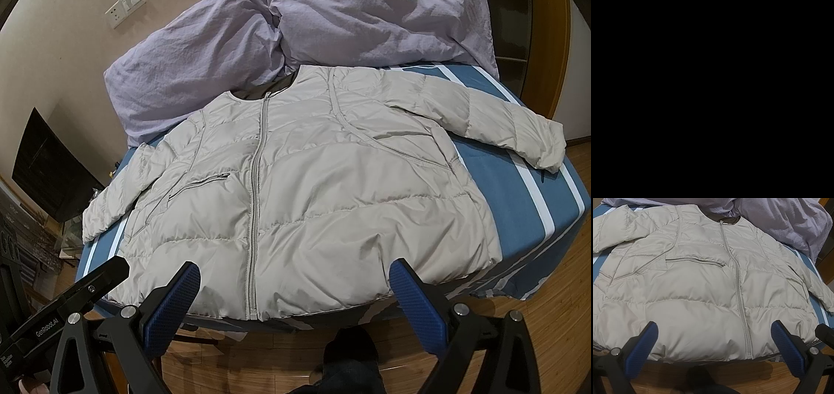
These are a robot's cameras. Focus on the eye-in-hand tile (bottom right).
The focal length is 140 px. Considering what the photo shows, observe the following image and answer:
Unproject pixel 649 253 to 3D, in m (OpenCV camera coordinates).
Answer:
(-0.142, -0.091, 0.265)

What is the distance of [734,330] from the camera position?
224mm

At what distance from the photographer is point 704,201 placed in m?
0.46

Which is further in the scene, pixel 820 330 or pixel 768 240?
pixel 768 240

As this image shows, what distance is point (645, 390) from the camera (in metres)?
0.69

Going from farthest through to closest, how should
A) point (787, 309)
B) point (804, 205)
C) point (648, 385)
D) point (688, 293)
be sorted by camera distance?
point (648, 385) → point (804, 205) → point (787, 309) → point (688, 293)

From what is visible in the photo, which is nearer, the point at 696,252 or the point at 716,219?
the point at 696,252

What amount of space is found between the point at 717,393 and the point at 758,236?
2.110 ft

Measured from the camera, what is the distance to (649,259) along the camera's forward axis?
253mm

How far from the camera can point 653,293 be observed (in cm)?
22.1

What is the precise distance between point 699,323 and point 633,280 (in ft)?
0.49

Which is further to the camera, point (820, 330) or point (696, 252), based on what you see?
point (696, 252)

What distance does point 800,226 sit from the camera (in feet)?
1.76

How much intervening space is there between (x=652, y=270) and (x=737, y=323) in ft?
0.61

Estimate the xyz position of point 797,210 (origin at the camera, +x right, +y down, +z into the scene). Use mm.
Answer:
(408, -405, 467)

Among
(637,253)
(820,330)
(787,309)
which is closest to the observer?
(820,330)

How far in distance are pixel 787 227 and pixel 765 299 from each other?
0.48 meters

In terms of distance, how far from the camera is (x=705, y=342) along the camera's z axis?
0.622ft

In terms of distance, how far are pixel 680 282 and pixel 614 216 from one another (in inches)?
12.67

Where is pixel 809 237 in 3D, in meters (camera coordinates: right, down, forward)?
(0.544, -0.314, 0.575)

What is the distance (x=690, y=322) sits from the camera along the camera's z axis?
195 millimetres

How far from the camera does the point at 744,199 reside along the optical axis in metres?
0.48

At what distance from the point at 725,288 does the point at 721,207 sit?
1.490ft
